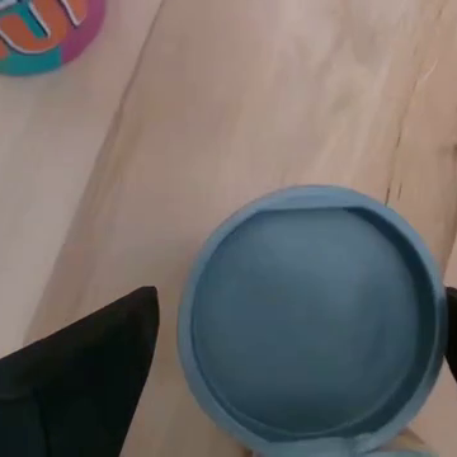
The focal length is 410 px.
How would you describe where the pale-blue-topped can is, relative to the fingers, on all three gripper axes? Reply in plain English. Travel 0.1 cm right, 0.1 cm down and 0.8 cm back.
